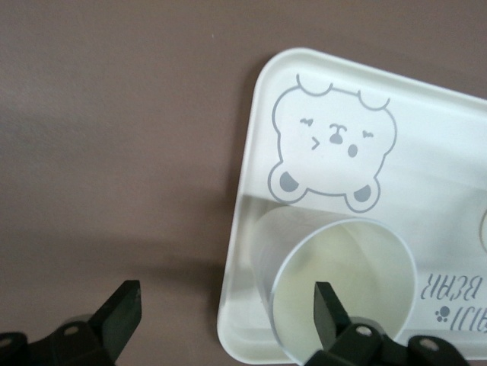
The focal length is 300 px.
**Which direction, up or down in its own view, must the hand go to point right at the tray located at (348, 137)?**
up

**depth from camera for the tray located at (348, 137)
In cm, please.**
21.8cm

**Give the end-effector-frame move to the cup located at (373, 271), all three parts. In cm, please.**
9.2cm to the right, then 0.6cm up, then 2.6cm forward

**How much lateral travel brings the tool tip in line with the tray located at (348, 137)? In cm, please.**
8.6cm to the right

